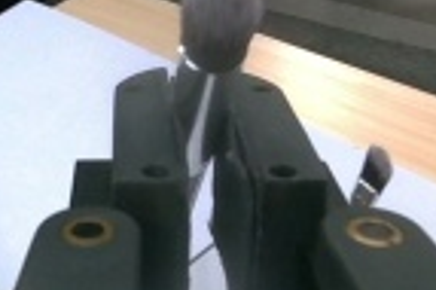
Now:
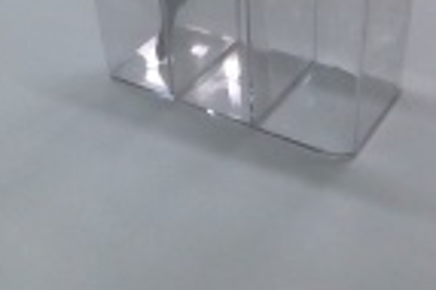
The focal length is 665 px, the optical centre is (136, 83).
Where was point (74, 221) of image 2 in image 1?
out of view
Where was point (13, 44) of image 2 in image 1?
out of view
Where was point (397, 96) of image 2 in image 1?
out of view
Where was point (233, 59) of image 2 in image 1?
out of view
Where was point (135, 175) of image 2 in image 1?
out of view
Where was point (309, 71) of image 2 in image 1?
out of view
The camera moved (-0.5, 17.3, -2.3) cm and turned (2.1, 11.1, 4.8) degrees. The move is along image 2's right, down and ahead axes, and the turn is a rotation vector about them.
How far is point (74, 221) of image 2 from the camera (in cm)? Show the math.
Same point in image 1: out of view, so can't triangulate
Estimated depth ≈ 25.1 cm
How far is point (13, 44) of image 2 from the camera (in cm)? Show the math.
Same point in image 1: out of view, so can't triangulate
Estimated depth ≈ 36.6 cm
